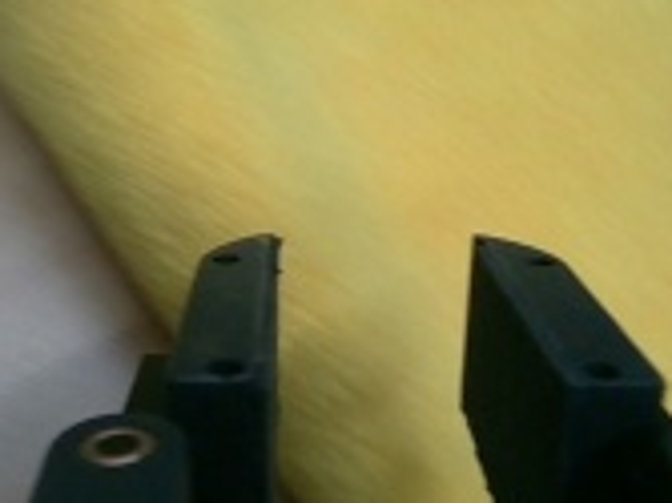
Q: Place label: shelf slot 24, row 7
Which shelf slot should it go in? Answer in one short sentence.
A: It should go in shelf slot 24.
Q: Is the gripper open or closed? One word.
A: Open
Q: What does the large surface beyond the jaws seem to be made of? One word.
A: Fabric
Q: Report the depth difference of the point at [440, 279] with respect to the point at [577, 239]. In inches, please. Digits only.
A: -1.0
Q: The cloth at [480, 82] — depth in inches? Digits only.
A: 7.2
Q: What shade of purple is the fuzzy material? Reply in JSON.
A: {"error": "The fuzzy material is not purple", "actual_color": "yellow"}
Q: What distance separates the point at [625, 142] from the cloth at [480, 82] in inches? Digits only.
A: 1.4
